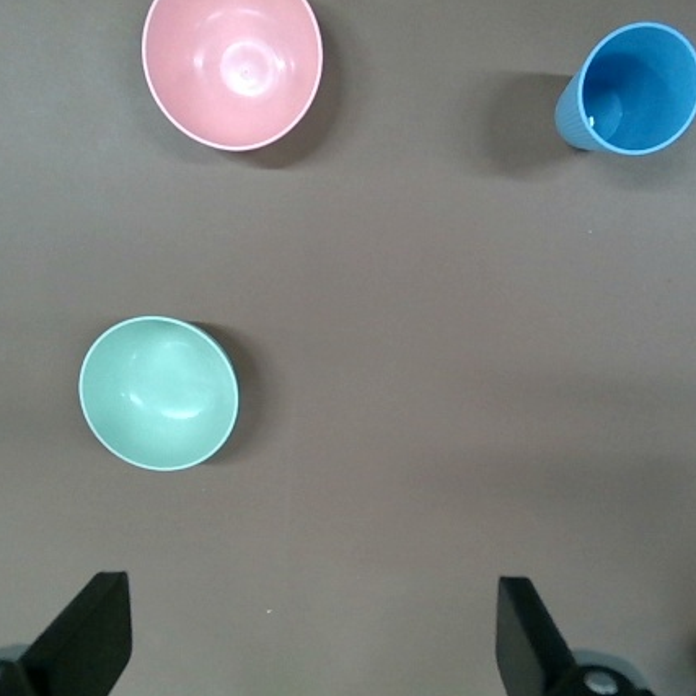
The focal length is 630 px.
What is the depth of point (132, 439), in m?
0.56
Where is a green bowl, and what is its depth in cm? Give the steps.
Location: (155, 382)
Edges: (80, 393), (237, 393)
Apparent size = 237 − 80 = 157 px
True size ≈ 13.1 cm
Distance = focal length × true size ÷ apparent size = 630 × 13.1 ÷ 157 = 52.6 cm
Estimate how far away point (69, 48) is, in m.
0.52
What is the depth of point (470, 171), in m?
0.53
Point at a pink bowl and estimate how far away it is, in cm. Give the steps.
Location: (232, 33)
Edges: (144, 58), (321, 58)
Apparent size = 321 − 144 = 177 px
True size ≈ 13.4 cm
Distance = focal length × true size ÷ apparent size = 630 × 13.4 ÷ 177 = 47.7 cm
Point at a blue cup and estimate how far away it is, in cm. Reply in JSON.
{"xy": [629, 101], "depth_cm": 49.3}
